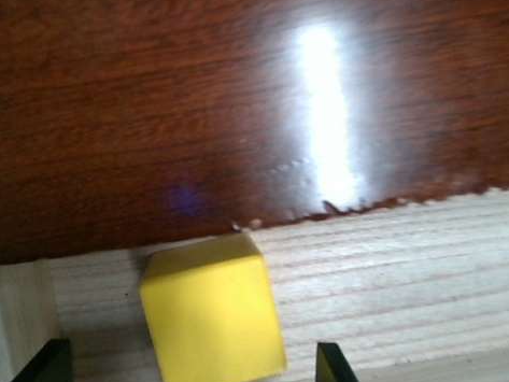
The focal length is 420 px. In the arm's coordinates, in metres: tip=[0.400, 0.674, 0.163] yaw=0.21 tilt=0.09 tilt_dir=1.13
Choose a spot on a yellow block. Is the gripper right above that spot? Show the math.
Yellow block: at (207, 298)
Going straight down, the gripper lands at: (198, 352)
Offset right in the image: about 0.004 m
Offset up in the image: about 0.022 m
Image right, in the arm's axes = (cos(yaw), sin(yaw)) = (cos(0.21), sin(0.21)) = (0.978, 0.208)
Image up, in the arm's axes = (-sin(yaw), cos(yaw)) = (-0.208, 0.978)
Move = offset right * image right + offset up * image up = 0.004 * (0.978, 0.208) + 0.022 * (-0.208, 0.978) = (-0.001, 0.022) m
Target = tip + move = (0.400, 0.674) + (-0.001, 0.022) = (0.399, 0.696) m
Length of the move = sqrt((-0.001)^2 + 0.022^2) = 0.022 m
Lined up (within 0.02 m)? 0.022 >= 0.02, so no
